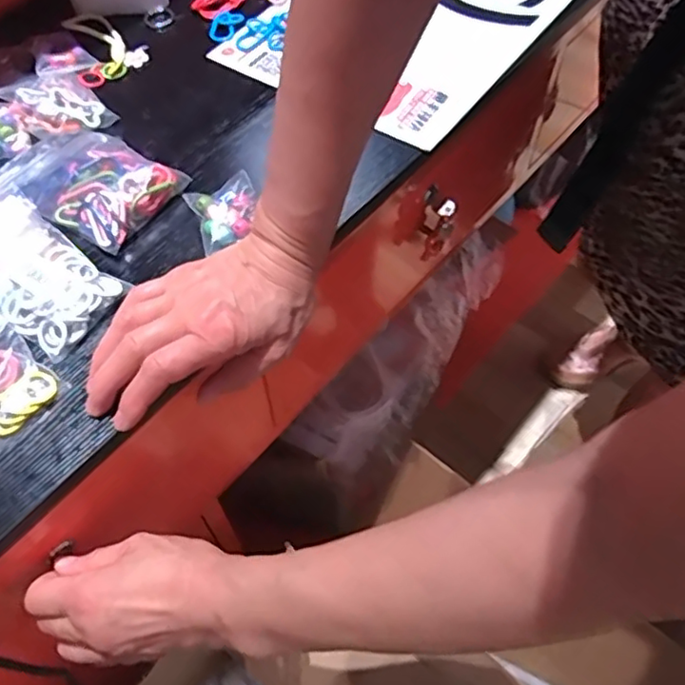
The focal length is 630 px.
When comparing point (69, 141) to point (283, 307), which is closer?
point (283, 307)

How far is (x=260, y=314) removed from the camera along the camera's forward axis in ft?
1.259

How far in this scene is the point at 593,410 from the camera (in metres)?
1.207

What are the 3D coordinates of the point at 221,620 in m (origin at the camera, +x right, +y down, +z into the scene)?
(-0.068, 0.152, 0.341)

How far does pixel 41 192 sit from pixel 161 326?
0.193 meters

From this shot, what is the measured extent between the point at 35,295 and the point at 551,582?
1.149ft

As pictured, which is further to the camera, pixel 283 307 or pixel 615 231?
pixel 615 231

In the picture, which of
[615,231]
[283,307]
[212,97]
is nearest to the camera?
[283,307]

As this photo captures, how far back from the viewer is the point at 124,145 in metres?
0.503

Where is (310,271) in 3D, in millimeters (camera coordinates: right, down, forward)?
(-22, -46, 403)

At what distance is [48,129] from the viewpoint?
499mm

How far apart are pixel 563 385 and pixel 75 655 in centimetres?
103.8

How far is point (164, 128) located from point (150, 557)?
352 mm

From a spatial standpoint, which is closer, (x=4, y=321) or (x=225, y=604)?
(x=225, y=604)

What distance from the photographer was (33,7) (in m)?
0.646

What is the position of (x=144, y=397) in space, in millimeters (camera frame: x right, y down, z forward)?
(-119, 33, 364)

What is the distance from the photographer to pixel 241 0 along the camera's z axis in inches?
24.32

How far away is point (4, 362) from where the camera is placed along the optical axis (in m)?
0.386

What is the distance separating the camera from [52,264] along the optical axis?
42.1 centimetres

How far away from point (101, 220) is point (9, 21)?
1.204ft

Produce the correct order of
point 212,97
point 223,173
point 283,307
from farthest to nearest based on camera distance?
point 212,97, point 223,173, point 283,307

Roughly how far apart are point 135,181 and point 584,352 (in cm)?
97.8

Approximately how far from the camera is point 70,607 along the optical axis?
0.344 meters
